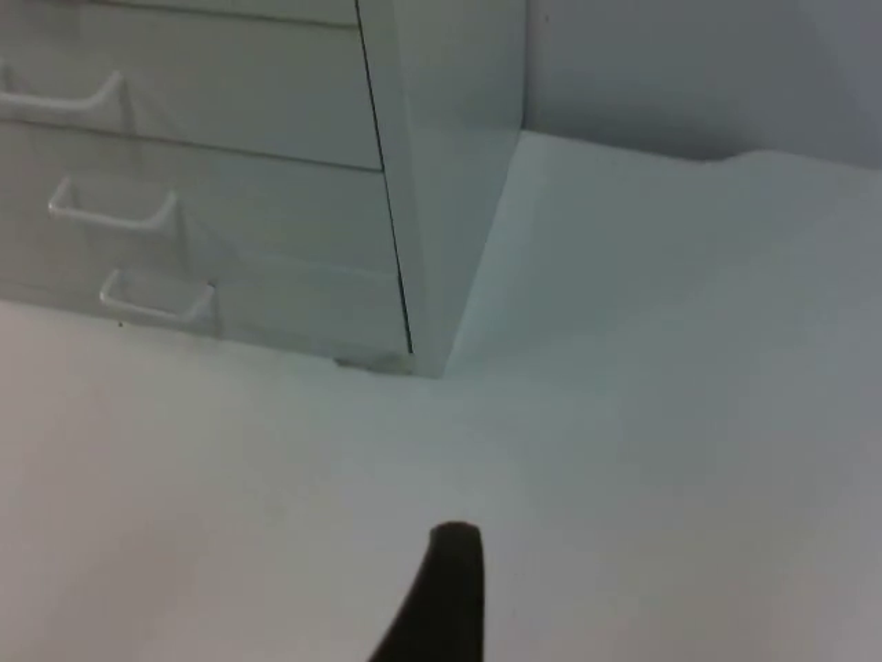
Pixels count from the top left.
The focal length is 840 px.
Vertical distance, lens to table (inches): 18
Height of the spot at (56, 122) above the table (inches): 7
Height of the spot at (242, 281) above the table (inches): 3
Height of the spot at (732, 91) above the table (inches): 2
